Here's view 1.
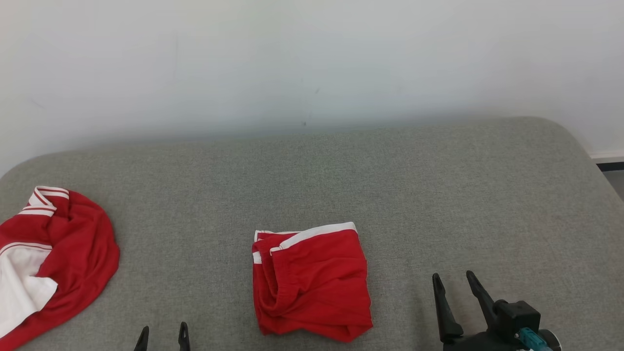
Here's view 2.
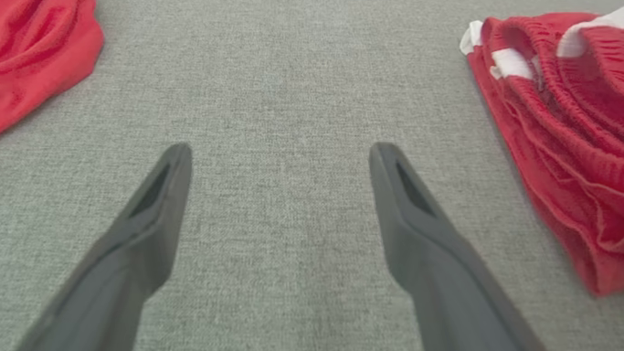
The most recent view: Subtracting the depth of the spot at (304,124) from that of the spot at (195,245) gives -4 cm.
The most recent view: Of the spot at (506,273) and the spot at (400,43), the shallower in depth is the spot at (506,273).
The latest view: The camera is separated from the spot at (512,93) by 22 cm.
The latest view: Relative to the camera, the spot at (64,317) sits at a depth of 6 cm.
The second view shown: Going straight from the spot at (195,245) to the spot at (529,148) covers 15 cm.
